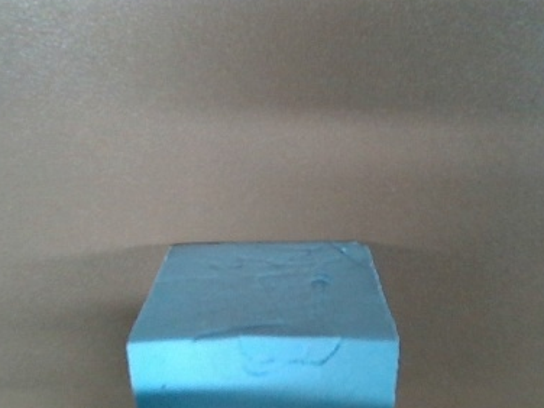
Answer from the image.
The distance from the camera to the blue block at [259, 385] is 12 centimeters.
The real-world distance between the blue block at [259, 385] and point [414, 332] is approximately 8 centimeters.
The camera depth at point [240, 107] is 16 centimeters.
In this image, the depth of point [196, 122] is roughly 16 centimeters.
Along the camera's viewing axis, point [455, 178] is 16 centimeters out.
From where the picture was taken, point [34, 211] is about 16 centimeters away.
Relative to the camera, point [414, 332] sits at a depth of 18 centimeters.
